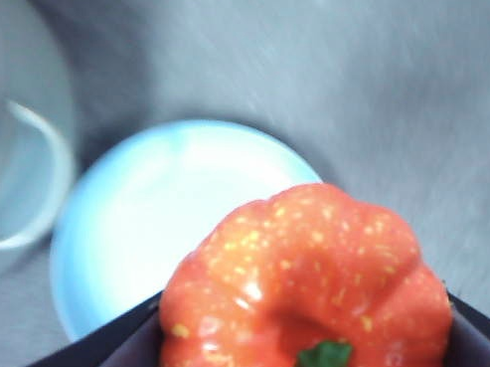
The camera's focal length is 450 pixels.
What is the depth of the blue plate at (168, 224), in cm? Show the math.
True size ~ 17.6 cm
Opposite edges: (51, 278), (263, 132)
Size in pixels = sqrt((263 - 51)**2 + (278 - 132)**2) = 257 px
Depth = focal length * true size / size in pixels = 450 * 17.6 / 257 = 30.8 cm
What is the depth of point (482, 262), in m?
0.374
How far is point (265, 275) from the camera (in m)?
0.102
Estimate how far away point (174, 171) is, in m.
0.331
